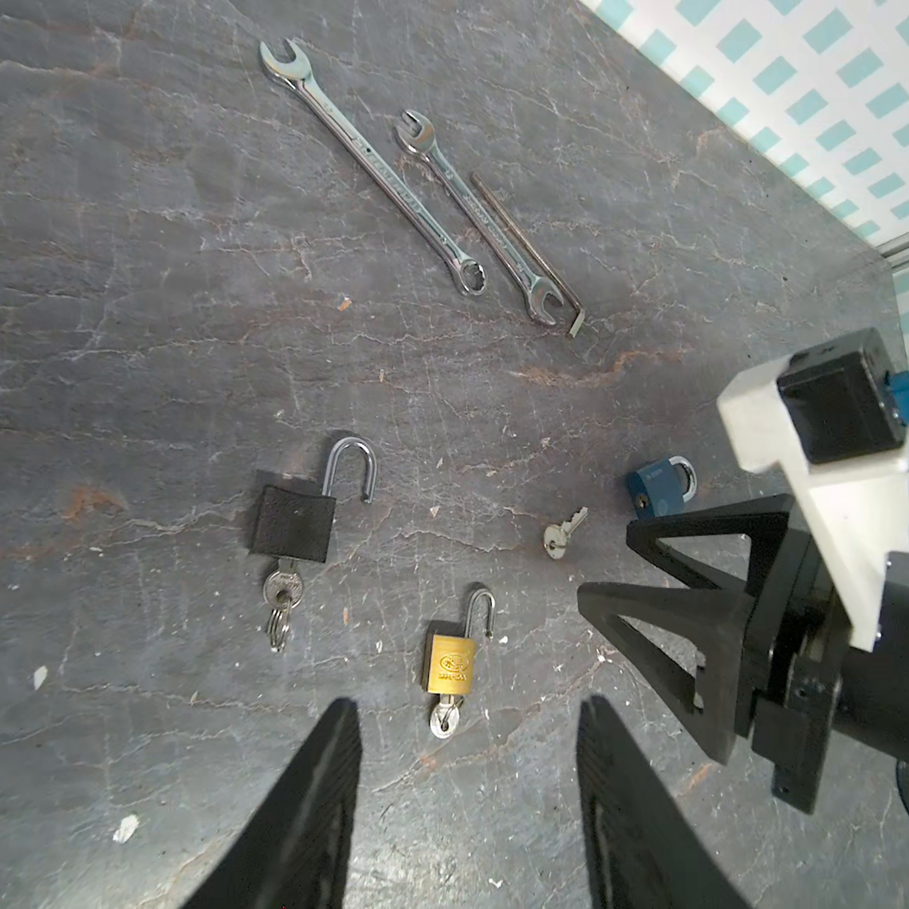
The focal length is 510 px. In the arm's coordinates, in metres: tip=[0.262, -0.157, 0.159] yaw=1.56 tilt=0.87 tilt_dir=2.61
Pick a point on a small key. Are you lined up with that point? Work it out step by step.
Small key: pixel (558, 532)
Where the gripper would land if it went straight down: (280, 650)
Offset right in the image ~ 0.154 m
Offset up in the image ~ 0.054 m
Image right, in the arm's axes = (cos(yaw), sin(yaw)) = (cos(1.56), sin(1.56)) = (0.011, 1.000)
Image up, in the arm's axes = (-sin(yaw), cos(yaw)) = (-1.000, 0.011)
Move = offset right * image right + offset up * image up = 0.154 * (0.011, 1.000) + 0.054 * (-1.000, 0.011) = (-0.052, 0.155) m
Goal = tip + move = (0.262, -0.157) + (-0.052, 0.155) = (0.210, -0.002) m
Length of the move = sqrt((-0.052)**2 + 0.155**2) = 0.163 m
Lined up (within 0.02 m)? 0.163 >= 0.02, so no
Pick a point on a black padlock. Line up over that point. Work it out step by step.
Black padlock: pixel (296, 516)
Where the gripper would land if it went straight down: (280, 650)
Offset right in the image ~ -0.001 m
Offset up in the image ~ 0.053 m
Image right, in the arm's axes = (cos(yaw), sin(yaw)) = (cos(1.56), sin(1.56)) = (0.011, 1.000)
Image up, in the arm's axes = (-sin(yaw), cos(yaw)) = (-1.000, 0.011)
Move = offset right * image right + offset up * image up = -0.001 * (0.011, 1.000) + 0.053 * (-1.000, 0.011) = (-0.053, 0.000) m
Goal = tip + move = (0.262, -0.157) + (-0.053, 0.000) = (0.209, -0.157) m
Length of the move = sqrt((-0.053)**2 + 0.000**2) = 0.053 m
Lined up to begin with (within 0.02 m)? 0.053 >= 0.02, so no
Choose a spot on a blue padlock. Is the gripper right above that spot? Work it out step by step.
Blue padlock: pixel (660, 484)
Where the gripper would land if it went straight down: (280, 650)
Offset right in the image ~ 0.236 m
Offset up in the image ~ 0.086 m
Image right, in the arm's axes = (cos(yaw), sin(yaw)) = (cos(1.56), sin(1.56)) = (0.011, 1.000)
Image up, in the arm's axes = (-sin(yaw), cos(yaw)) = (-1.000, 0.011)
Move = offset right * image right + offset up * image up = 0.236 * (0.011, 1.000) + 0.086 * (-1.000, 0.011) = (-0.083, 0.237) m
Goal = tip + move = (0.262, -0.157) + (-0.083, 0.237) = (0.179, 0.080) m
Length of the move = sqrt((-0.083)**2 + 0.237**2) = 0.251 m
Lined up (within 0.02 m)? 0.251 >= 0.02, so no
